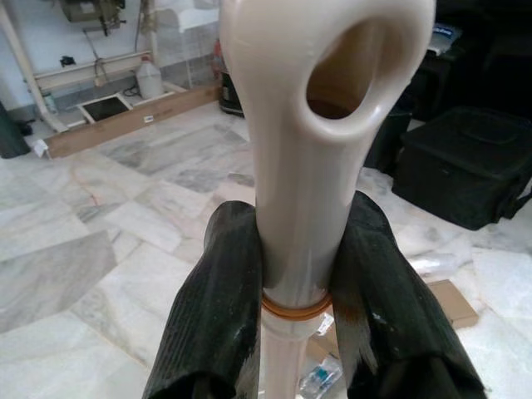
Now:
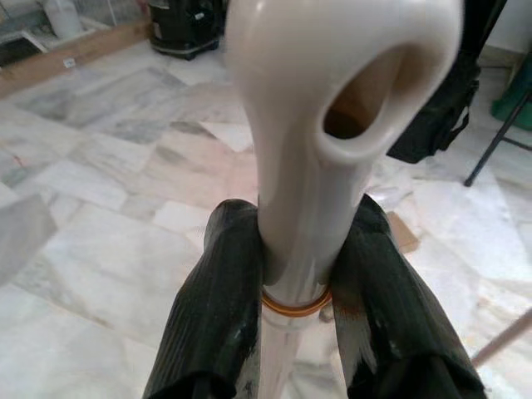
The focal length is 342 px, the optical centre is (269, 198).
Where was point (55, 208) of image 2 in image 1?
[117, 244]
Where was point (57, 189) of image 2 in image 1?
[122, 227]
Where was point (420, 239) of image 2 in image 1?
[479, 314]
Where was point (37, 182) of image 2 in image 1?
[106, 220]
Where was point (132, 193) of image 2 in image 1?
[186, 237]
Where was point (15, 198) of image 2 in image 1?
[86, 232]
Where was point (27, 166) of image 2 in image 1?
[101, 205]
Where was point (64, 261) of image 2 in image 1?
[117, 295]
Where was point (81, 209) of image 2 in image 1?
[139, 248]
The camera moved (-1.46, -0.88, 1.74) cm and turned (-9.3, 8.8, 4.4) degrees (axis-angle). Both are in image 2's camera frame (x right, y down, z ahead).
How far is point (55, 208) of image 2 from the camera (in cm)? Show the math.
Match in image 1: (117, 244)
Lens distortion: small
Without the rotation = (117, 244) rotated by (9.3, -8.8, -4.4) degrees = (53, 204)
Parallax in y = 204 - 208 = -4 px, too small to triangulate
Estimated depth ≈ 105.3 cm
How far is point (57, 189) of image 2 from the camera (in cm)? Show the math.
Match in image 1: (122, 227)
Lens distortion: small
Without the rotation = (122, 227) rotated by (9.3, -8.8, -4.4) degrees = (56, 186)
Parallax in y = 186 - 189 = -3 px, too small to triangulate
Estimated depth ≈ 110.7 cm
